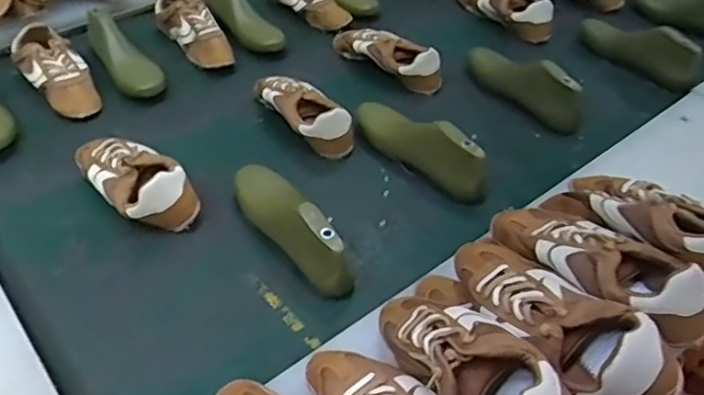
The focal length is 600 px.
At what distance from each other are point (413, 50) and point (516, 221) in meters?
0.491

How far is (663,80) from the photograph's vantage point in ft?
3.856

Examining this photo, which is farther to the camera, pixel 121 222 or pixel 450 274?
pixel 121 222

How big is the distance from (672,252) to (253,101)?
0.688 meters

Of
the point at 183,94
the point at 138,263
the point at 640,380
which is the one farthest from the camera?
the point at 183,94

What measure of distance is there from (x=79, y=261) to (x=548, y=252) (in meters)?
0.564

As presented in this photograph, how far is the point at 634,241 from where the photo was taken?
0.622 meters

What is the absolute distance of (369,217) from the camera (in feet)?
2.800

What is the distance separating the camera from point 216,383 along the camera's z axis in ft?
2.130

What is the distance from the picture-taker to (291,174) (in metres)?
0.895

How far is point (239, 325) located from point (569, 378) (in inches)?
14.68

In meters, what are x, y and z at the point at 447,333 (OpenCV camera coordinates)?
(0.084, 0.120, 0.531)

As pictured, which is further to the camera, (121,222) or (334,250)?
(121,222)

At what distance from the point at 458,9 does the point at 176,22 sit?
64.7 cm

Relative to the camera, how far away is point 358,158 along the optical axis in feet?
3.039

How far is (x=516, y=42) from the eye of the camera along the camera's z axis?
1.304 m

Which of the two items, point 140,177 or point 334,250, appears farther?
point 140,177

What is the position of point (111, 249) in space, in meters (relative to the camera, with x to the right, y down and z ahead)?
(-0.311, 0.067, 0.780)

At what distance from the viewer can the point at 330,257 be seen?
2.284 ft

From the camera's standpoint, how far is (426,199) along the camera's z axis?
87.2 centimetres

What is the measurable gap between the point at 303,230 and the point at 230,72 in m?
0.500

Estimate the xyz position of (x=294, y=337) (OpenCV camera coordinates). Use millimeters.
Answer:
(-66, 161, 693)

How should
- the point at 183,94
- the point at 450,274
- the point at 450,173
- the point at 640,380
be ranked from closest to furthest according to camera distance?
the point at 640,380 → the point at 450,274 → the point at 450,173 → the point at 183,94
